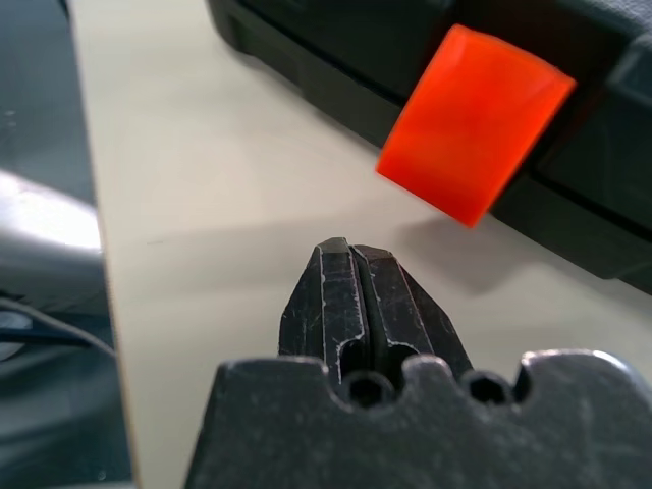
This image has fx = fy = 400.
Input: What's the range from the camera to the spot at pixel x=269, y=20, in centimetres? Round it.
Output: 14
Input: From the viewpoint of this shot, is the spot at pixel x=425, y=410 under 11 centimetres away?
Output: Yes
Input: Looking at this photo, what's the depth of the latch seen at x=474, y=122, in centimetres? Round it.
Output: 9
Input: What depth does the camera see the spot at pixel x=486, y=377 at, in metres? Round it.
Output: 0.06
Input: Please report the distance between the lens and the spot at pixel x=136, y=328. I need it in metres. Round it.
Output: 0.13
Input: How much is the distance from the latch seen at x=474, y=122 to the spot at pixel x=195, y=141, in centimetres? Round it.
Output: 11
